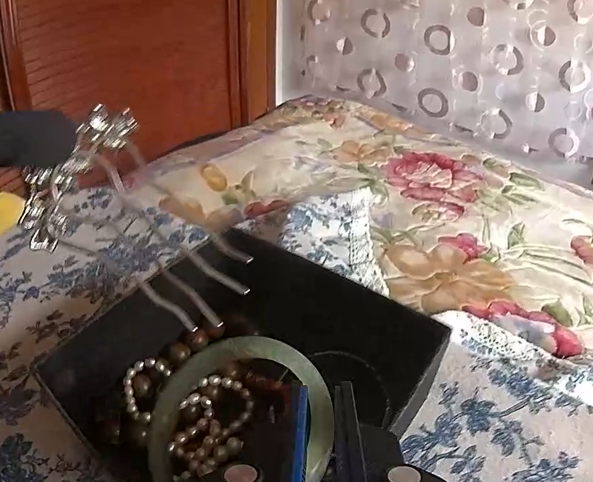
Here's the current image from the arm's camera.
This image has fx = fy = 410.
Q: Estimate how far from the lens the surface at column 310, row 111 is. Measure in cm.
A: It's 127.0 centimeters away.
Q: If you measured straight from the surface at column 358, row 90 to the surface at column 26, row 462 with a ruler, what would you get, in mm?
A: Around 2135 millimeters, point to point.
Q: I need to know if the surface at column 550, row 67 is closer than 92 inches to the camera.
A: Yes.
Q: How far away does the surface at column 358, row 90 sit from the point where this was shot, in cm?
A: The camera is 203.8 centimeters from the surface at column 358, row 90.
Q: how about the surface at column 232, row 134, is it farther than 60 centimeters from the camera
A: Yes.
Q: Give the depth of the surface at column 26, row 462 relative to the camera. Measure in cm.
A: The surface at column 26, row 462 sits about 15.6 centimeters away.
